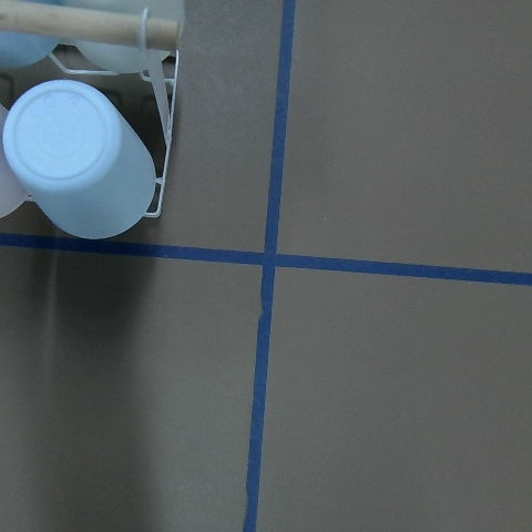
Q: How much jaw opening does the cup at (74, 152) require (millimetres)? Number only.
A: 58
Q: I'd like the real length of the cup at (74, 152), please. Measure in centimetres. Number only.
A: 9.3
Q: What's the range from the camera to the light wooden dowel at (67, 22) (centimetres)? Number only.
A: 23.1
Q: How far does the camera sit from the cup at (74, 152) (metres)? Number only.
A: 0.241
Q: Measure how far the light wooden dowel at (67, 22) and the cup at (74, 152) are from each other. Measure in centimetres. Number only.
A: 5.7
